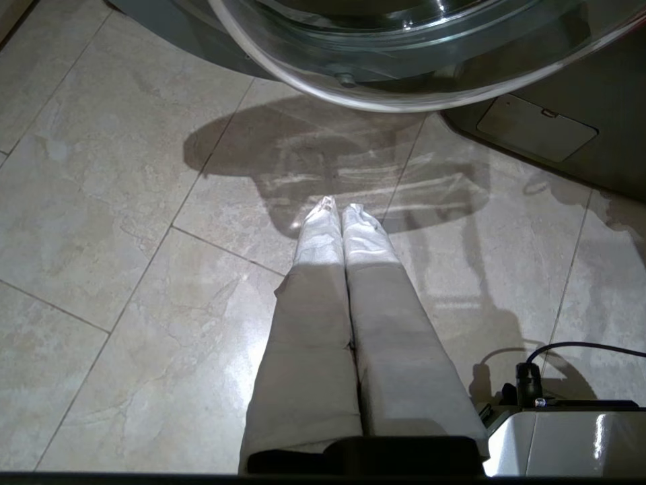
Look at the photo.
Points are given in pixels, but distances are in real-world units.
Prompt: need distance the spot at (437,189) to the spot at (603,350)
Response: About 38.3 cm

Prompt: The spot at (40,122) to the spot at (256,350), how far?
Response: About 58.1 cm

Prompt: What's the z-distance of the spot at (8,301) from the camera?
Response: About 69.6 cm

